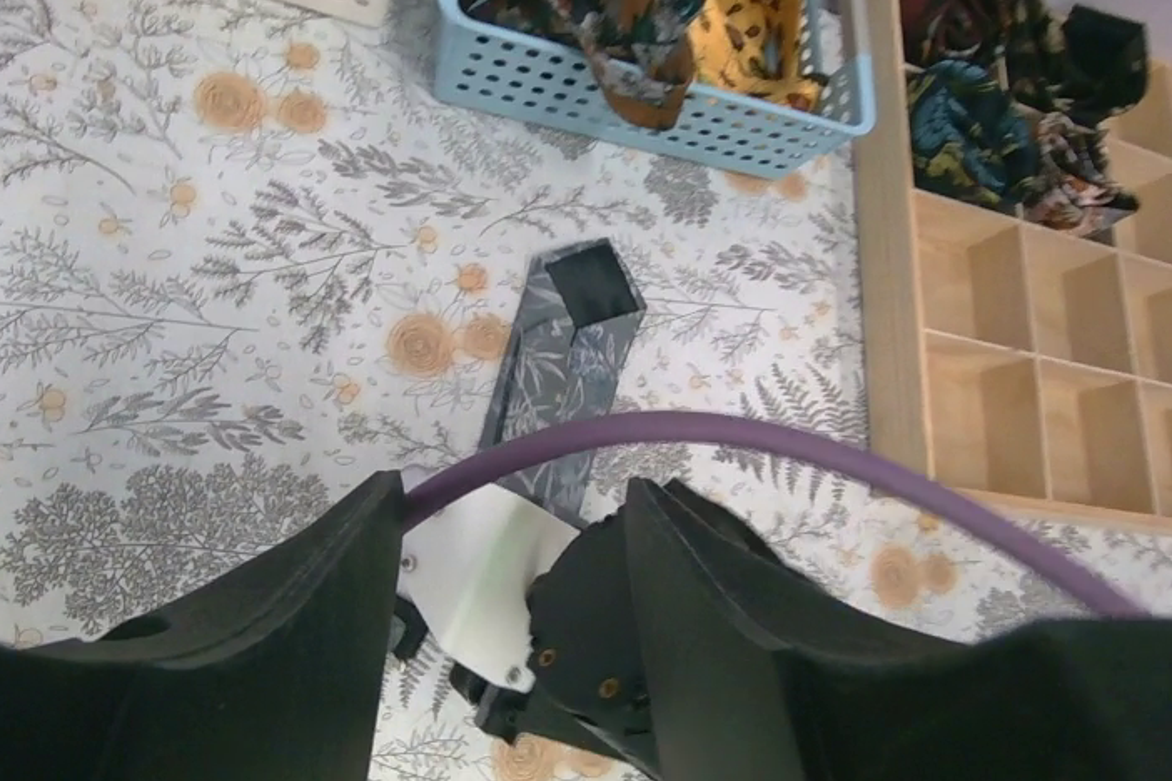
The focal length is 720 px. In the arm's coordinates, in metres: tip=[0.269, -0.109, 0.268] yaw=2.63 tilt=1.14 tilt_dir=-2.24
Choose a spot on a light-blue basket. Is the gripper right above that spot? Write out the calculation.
Light-blue basket: at (511, 75)
Going straight down, the gripper lands at: (436, 519)
Gap right in the image ≈ 0.066 m
Gap up in the image ≈ 0.275 m
Image right, in the arm's axes = (cos(yaw), sin(yaw)) = (cos(2.63), sin(2.63)) = (-0.872, 0.490)
Image up, in the arm's axes = (-sin(yaw), cos(yaw)) = (-0.490, -0.872)
Move = gap right × image right + gap up × image up = 0.066 × (-0.872, 0.490) + 0.275 × (-0.490, -0.872) = (-0.192, -0.207) m
Goal = tip + move = (0.269, -0.109) + (-0.192, -0.207) = (0.077, -0.316) m
Length of the move = √((-0.192)² + (-0.207)²) = 0.282 m
Lined up (within 0.02 m)? 0.282 ≥ 0.02, so no
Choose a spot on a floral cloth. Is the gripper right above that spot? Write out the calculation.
Floral cloth: at (177, 236)
Going straight down, the gripper lands at: (436, 519)
Gap right in the image ≈ -0.111 m
Gap up in the image ≈ 0.165 m
Image right, in the arm's axes = (cos(yaw), sin(yaw)) = (cos(2.63), sin(2.63)) = (-0.872, 0.490)
Image up, in the arm's axes = (-sin(yaw), cos(yaw)) = (-0.490, -0.872)
Move = gap right × image right + gap up × image up = -0.111 × (-0.872, 0.490) + 0.165 × (-0.490, -0.872) = (0.016, -0.198) m
Goal = tip + move = (0.269, -0.109) + (0.016, -0.198) = (0.285, -0.307) m
Length of the move = √(0.016² + (-0.198)²) = 0.199 m
Lined up (within 0.02 m)? 0.199 ≥ 0.02, so no
